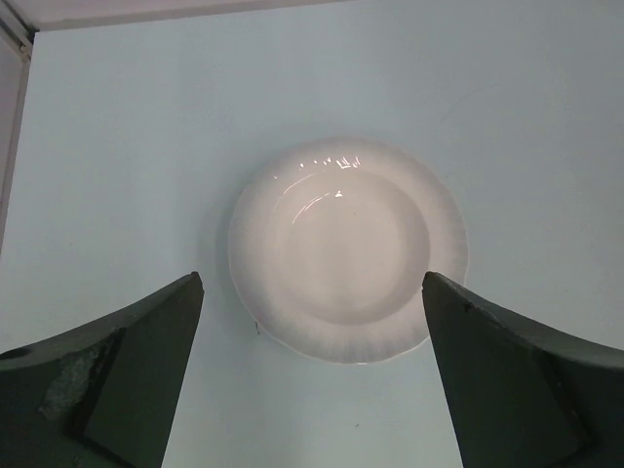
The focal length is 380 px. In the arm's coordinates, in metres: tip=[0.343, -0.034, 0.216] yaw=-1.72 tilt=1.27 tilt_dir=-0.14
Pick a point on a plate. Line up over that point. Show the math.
Plate: pixel (341, 226)
Going straight down, the gripper lands at: (320, 333)
Offset right in the picture ≈ 0.021 m
Offset up in the picture ≈ 0.103 m
Picture right, in the arm's axes = (cos(yaw), sin(yaw)) = (cos(-1.72), sin(-1.72)) = (-0.149, -0.989)
Picture up, in the arm's axes = (-sin(yaw), cos(yaw)) = (0.989, -0.149)
Move = offset right × picture right + offset up × picture up = 0.021 × (-0.149, -0.989) + 0.103 × (0.989, -0.149) = (0.099, -0.036) m
New position = tip + move = (0.343, -0.034) + (0.099, -0.036) = (0.442, -0.070) m
Length of the move = √(0.099² + (-0.036)²) = 0.105 m
Lined up before the move (within 0.02 m)? 0.105 ≥ 0.02, so no
